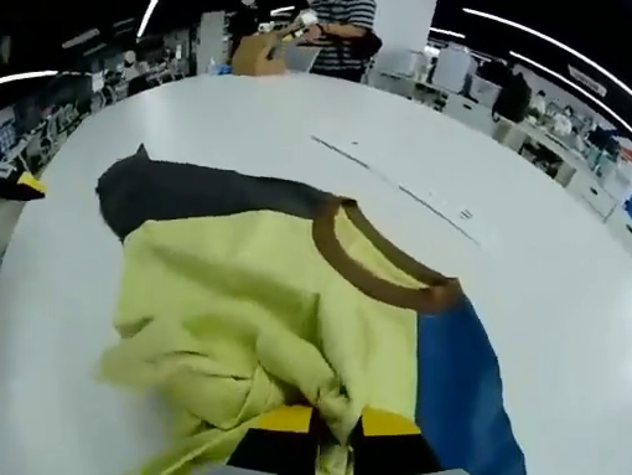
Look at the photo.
At what distance from the camera does the yellow-green cloth near (234, 334) appear, in millimeters? Answer: 114mm
From this vantage point, how far off is pixel (477, 362), in millimeters? Answer: 129mm
Compare the depth of pixel (120, 359) and pixel (513, 282); which is closer to the camera? Answer: pixel (120, 359)
